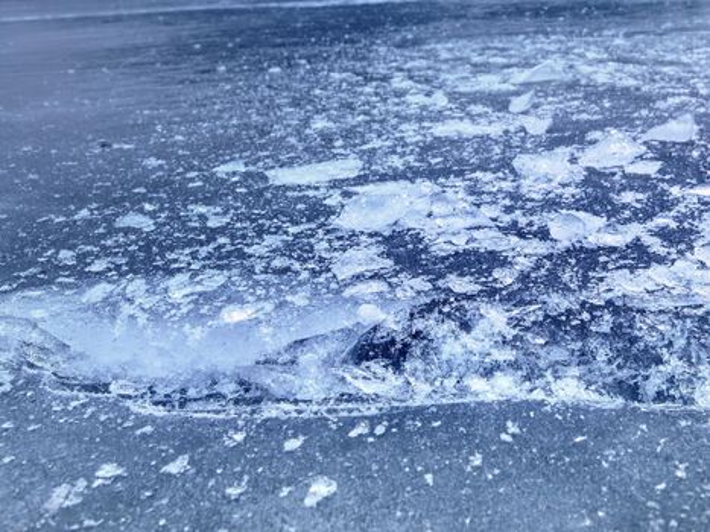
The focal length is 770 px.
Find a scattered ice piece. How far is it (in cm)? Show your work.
Pixel: (316, 172)
Edge pixels: (269, 178), (361, 166)
Span in the image = sqrt((361 - 269)^2 + (178 - 166)^2) = 93 px
Real span: about 19.4 cm
Distance = focal length * real span / span in the image = 770 * 19.4 / 93 = 160.6 cm
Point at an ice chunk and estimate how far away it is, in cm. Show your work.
Pixel: (386, 205)
Edge pixels: (335, 221), (437, 189)
Span in the image = sqrt((437 - 335)^2 + (221 - 189)^2) = 107 px
Real span: about 20.6 cm
Distance = focal length * real span / span in the image = 770 * 20.6 / 107 = 148.2 cm
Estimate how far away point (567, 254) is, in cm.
133.8
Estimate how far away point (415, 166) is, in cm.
162.1
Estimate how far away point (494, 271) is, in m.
1.316
